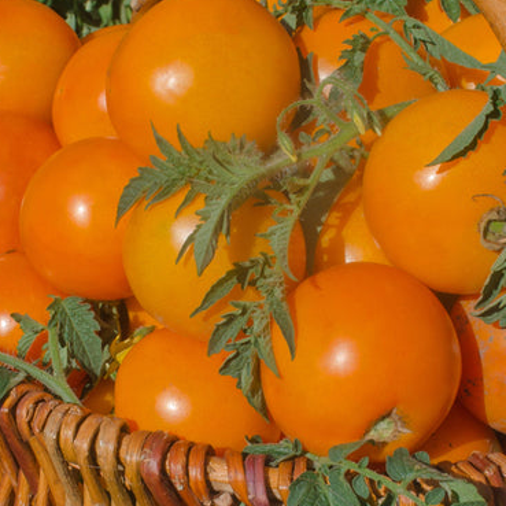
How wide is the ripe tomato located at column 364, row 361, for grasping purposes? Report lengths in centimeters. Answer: Around 7 cm.
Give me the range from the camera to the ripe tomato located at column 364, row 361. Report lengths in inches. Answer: Around 17 in.
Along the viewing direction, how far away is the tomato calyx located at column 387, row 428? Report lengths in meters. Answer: Around 0.43 m.
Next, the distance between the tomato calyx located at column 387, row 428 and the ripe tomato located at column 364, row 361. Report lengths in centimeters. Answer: Around 3 cm.
